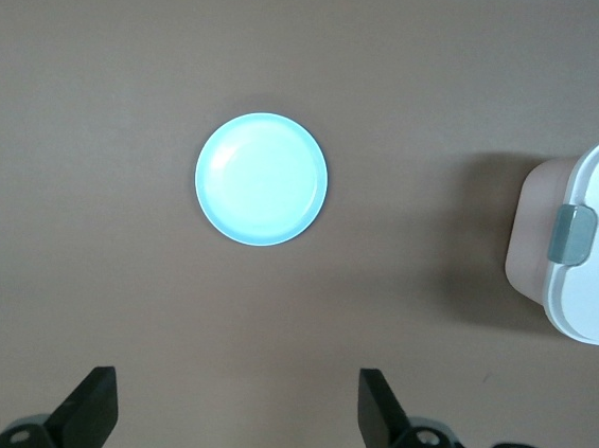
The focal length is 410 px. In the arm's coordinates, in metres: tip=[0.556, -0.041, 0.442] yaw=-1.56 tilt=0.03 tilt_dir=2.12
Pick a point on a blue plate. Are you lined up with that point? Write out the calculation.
Blue plate: at (261, 167)
Spot straight below the gripper: (264, 247)
Gap right in the picture ~ -0.002 m
Gap up in the picture ~ 0.115 m
Picture right, in the arm's axes = (cos(yaw), sin(yaw)) = (cos(-1.56), sin(-1.56)) = (0.011, -1.000)
Picture up, in the arm's axes = (-sin(yaw), cos(yaw)) = (1.000, 0.011)
Move = gap right * picture right + gap up * picture up = -0.002 * (0.011, -1.000) + 0.115 * (1.000, 0.011) = (0.115, 0.003) m
Goal = tip + move = (0.556, -0.041) + (0.115, 0.003) = (0.671, -0.038) m
Length of the move = sqrt(0.115**2 + 0.003**2) = 0.115 m
Lined up (within 0.02 m)? 0.115 >= 0.02, so no
